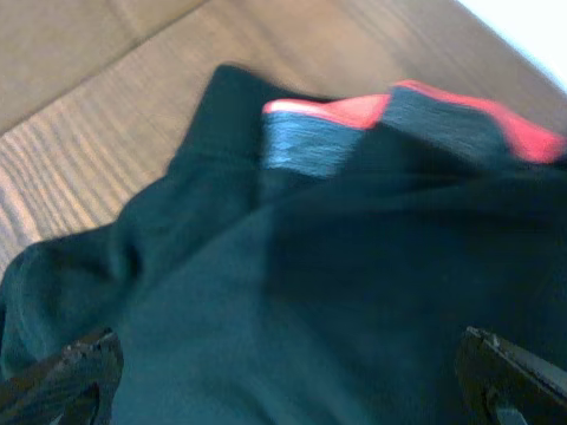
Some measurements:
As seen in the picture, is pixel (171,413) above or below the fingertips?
Below
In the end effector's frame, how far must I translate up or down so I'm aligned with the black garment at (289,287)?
0.055 m down
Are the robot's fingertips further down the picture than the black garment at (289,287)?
Yes
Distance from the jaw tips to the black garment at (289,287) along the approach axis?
Approx. 0.098 m
